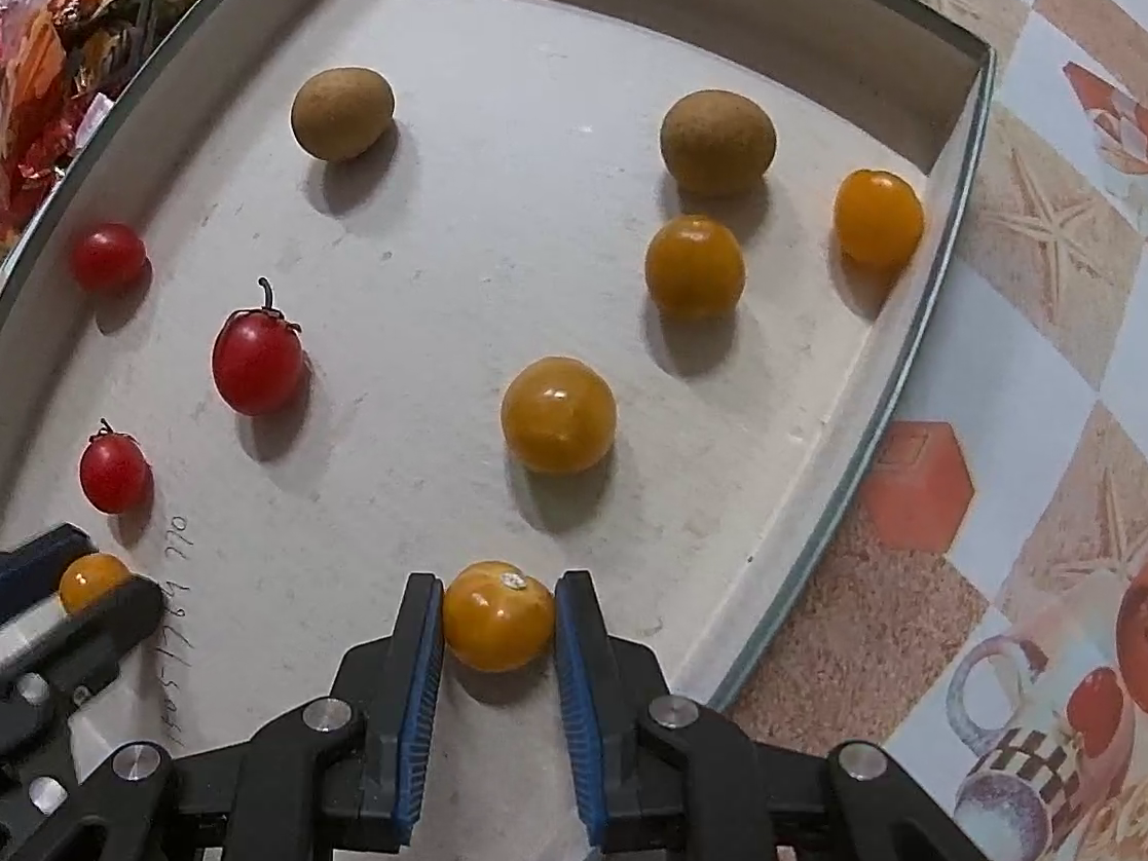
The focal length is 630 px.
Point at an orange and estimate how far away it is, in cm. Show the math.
Position in the image: (495, 612)
Edges: (497, 561), (497, 671)
Apparent span = 671 − 561 = 110 px
Actual span ≈ 2.1 cm
Distance from the camera = focal length × actual span ÷ apparent span = 630 × 2.1 ÷ 110 = 12.0 cm
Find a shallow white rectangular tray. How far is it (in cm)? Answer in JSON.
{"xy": [535, 24], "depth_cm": 15.6}
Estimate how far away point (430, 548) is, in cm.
13.7
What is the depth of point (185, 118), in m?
0.171
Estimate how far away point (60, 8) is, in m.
0.387
